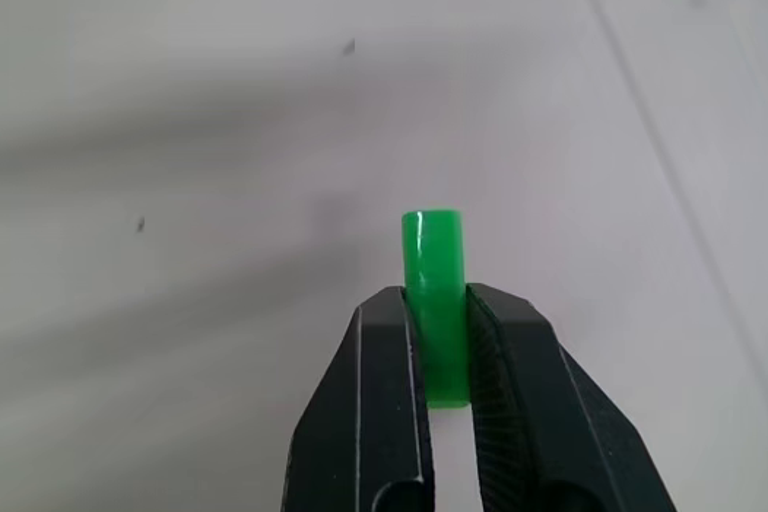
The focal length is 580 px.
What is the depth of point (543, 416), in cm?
6.4
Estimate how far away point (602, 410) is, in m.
0.07
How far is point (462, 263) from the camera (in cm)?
9.6
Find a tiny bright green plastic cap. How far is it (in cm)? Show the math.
Pixel: (435, 293)
Edge pixels: (431, 210), (439, 407)
Span in the image = sqrt((439 - 431)^2 + (407 - 210)^2) = 197 px
Physical span: about 3.4 cm
Depth = focal length * physical span / span in the image = 580 * 3.4 / 197 = 10.0 cm
